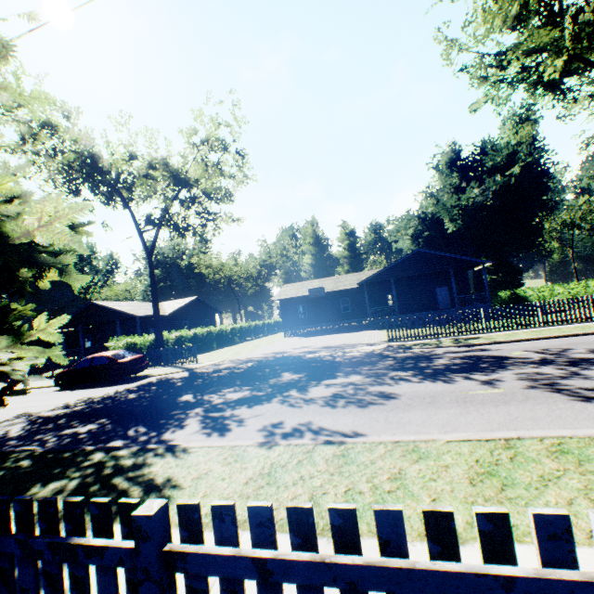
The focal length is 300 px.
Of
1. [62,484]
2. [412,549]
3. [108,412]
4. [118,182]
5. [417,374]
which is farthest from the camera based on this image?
[118,182]

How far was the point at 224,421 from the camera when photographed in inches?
269

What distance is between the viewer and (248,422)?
655 centimetres

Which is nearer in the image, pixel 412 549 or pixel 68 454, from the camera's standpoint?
pixel 412 549

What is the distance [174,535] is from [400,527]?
292cm

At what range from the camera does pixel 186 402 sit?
922cm

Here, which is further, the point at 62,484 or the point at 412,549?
the point at 62,484

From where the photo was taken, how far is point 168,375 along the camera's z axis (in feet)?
51.8

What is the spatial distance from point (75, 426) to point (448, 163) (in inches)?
1833

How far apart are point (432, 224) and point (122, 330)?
44414 millimetres

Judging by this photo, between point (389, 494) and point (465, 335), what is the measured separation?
45.4ft

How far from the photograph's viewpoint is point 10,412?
11.5m

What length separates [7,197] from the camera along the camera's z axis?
12.7 ft

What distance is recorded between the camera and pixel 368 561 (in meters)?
1.23

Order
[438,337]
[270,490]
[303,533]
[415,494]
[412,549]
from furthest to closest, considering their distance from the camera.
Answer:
[438,337] → [270,490] → [415,494] → [412,549] → [303,533]

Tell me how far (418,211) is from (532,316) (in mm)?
32553

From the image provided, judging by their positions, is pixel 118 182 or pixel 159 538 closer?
pixel 159 538

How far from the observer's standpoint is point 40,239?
350 cm

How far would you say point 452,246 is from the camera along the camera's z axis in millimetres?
43000

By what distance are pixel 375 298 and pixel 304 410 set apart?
27.0 meters

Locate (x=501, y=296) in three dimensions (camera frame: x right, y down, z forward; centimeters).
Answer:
(2334, -5, 3388)

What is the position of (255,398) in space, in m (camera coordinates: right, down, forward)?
(-1.18, 2.91, 8.50)

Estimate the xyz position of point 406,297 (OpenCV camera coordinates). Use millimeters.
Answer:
(11589, 49, 31562)
